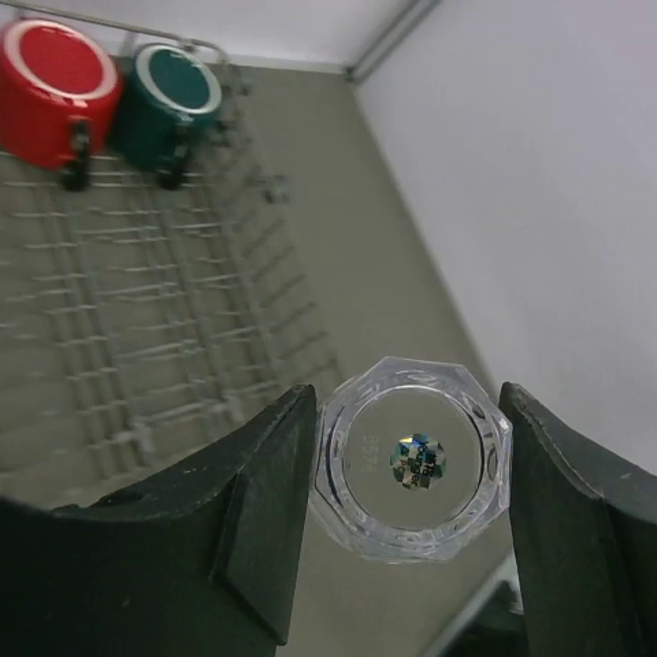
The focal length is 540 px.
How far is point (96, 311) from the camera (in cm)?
45.5
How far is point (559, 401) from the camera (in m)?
0.788
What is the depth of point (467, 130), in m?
0.754
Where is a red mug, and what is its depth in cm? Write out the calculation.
Location: (55, 81)
Edges: (27, 161), (72, 27)
Span in pixels = √((72 - 27)² + (161 - 27)²) = 141 px
Actual span ≈ 11.5 cm
Depth = focal length × actual span / span in pixels = 540 × 11.5 / 141 = 44.0 cm
